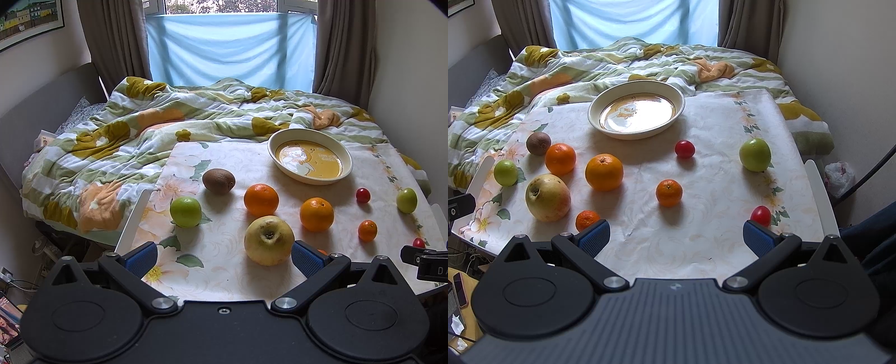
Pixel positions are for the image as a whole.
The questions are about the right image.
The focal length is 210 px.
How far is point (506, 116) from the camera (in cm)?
77.4
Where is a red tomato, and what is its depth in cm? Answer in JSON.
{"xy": [761, 215], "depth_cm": 25.9}
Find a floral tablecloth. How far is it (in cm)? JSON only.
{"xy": [699, 246], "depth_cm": 25.7}
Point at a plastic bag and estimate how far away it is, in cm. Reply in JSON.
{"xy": [838, 176], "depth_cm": 63.9}
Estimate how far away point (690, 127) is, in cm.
39.8
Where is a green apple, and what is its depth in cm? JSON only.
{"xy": [755, 153], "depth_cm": 30.0}
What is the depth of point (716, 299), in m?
0.049
